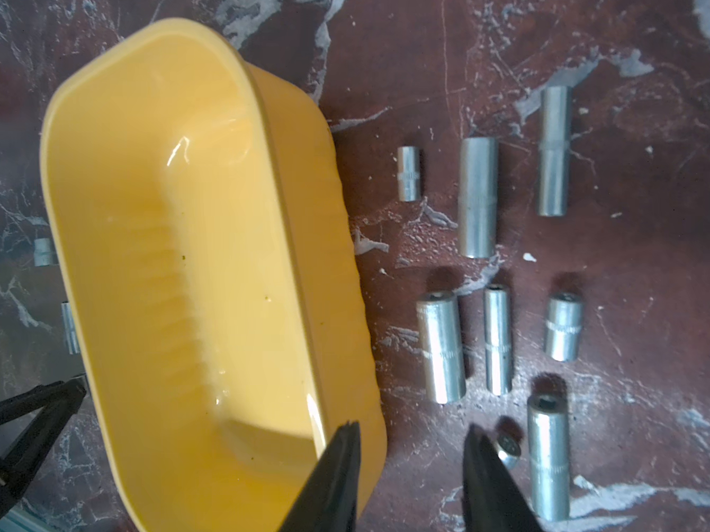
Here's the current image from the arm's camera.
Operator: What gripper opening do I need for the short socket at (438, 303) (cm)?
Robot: Around 1.8 centimeters
